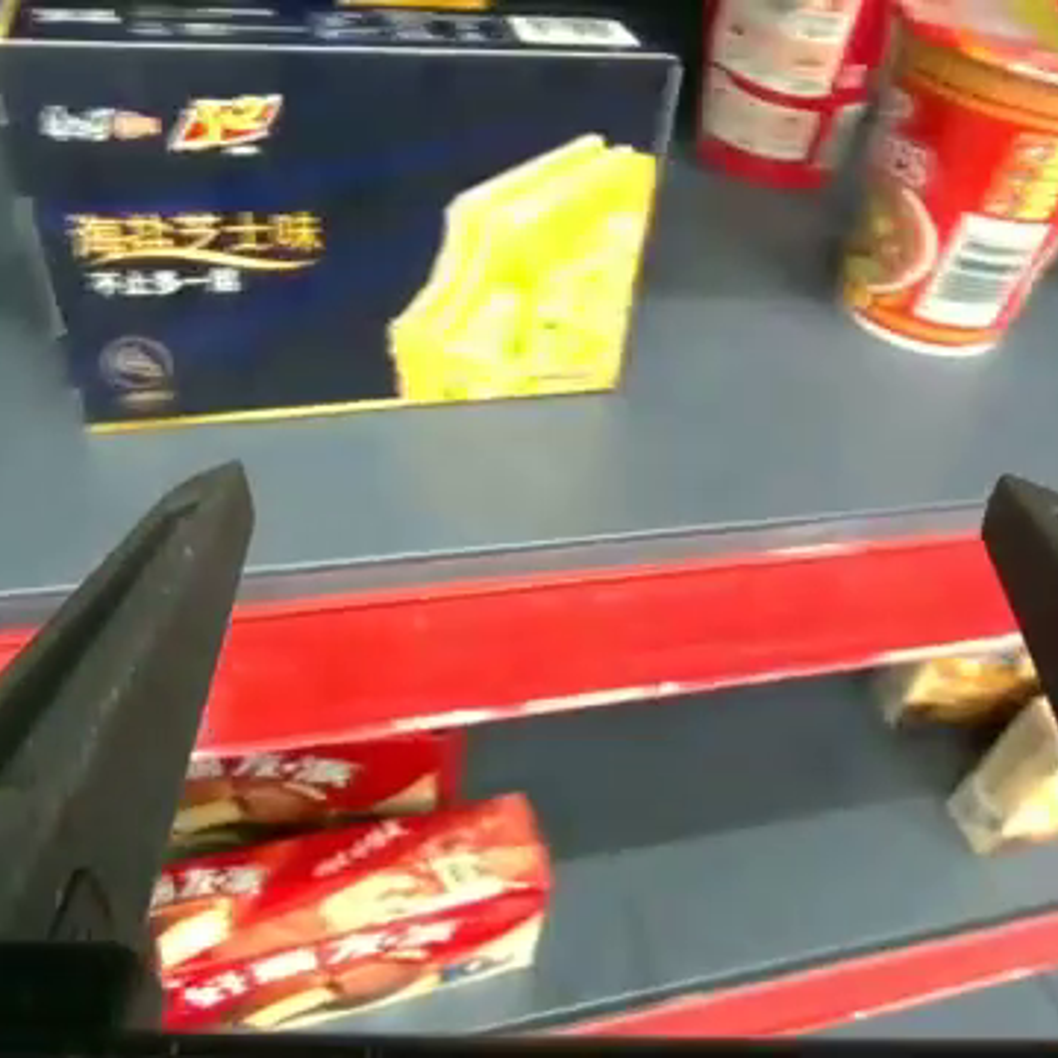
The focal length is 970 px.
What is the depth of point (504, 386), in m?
0.316
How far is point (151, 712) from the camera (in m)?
0.094
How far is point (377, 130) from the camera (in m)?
0.246
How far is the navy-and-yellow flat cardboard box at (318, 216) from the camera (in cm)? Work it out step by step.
Real span ≈ 16.9 cm
Endpoints: (30, 216), (656, 216)
Span in the image = 656 - 30 = 626 px
Distance = focal length * real span / span in the image = 970 * 16.9 / 626 = 26.2 cm
